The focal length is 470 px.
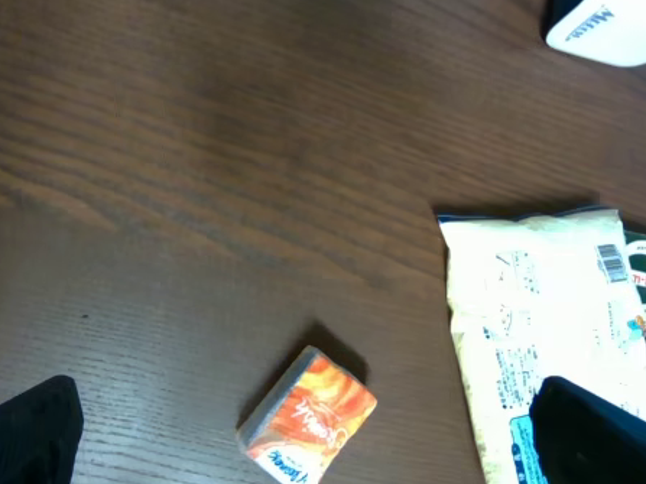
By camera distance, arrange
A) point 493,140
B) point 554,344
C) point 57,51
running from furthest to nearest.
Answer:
point 493,140 → point 554,344 → point 57,51

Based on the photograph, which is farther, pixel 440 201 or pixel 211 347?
pixel 440 201

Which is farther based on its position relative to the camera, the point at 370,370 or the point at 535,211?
the point at 535,211

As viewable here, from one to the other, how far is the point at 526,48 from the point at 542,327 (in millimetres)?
199

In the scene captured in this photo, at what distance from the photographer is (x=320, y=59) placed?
1.010ft

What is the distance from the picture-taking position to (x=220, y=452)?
11.55 inches

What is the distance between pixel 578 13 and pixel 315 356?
278mm

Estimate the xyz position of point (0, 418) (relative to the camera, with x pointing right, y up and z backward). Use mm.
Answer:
(-51, -28, -72)

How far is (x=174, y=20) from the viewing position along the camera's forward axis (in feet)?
0.938

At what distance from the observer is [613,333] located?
30.0 centimetres

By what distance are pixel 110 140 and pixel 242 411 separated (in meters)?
0.187

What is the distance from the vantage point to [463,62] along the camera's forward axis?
33.2 centimetres

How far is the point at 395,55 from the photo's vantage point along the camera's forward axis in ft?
1.051

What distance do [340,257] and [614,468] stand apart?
24.4 centimetres

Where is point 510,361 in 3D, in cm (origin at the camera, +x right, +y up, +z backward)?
(12.2, -7.8, -31.1)

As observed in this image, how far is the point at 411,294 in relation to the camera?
12.72 inches

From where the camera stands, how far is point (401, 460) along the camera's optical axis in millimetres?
322

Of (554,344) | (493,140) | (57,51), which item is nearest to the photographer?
(57,51)

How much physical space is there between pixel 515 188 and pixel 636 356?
0.432 ft

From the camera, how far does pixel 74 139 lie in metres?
0.273

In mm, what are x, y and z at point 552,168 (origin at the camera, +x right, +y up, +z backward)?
(168, 54, -349)

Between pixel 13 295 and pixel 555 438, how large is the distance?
28.6 cm

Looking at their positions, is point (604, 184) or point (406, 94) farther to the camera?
point (604, 184)
